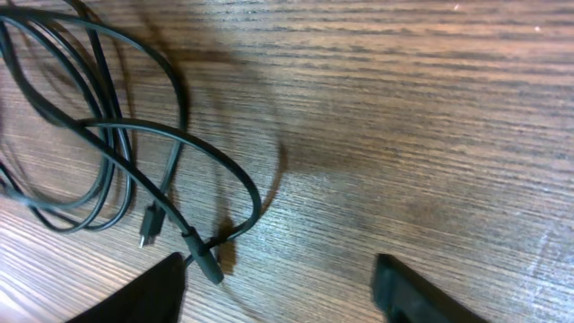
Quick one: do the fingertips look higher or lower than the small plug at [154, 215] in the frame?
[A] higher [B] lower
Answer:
[B] lower
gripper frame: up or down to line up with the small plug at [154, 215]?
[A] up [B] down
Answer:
[B] down
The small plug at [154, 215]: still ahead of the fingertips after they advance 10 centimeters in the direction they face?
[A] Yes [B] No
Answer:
[B] No
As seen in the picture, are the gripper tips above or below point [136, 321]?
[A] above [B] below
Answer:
[A] above
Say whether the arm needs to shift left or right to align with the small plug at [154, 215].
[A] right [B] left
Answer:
[B] left
